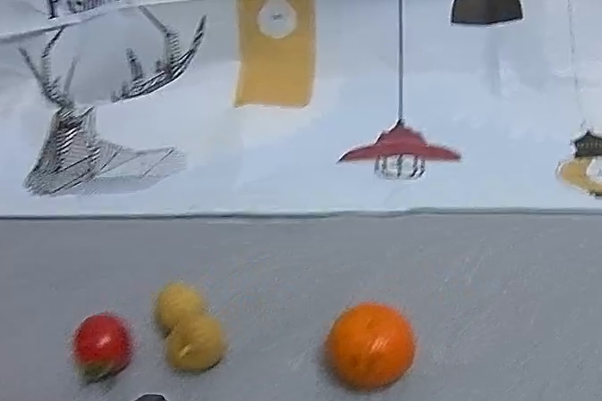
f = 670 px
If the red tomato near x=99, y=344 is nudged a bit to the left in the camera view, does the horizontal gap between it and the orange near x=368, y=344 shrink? No
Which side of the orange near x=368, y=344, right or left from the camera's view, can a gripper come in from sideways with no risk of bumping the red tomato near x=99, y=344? Right
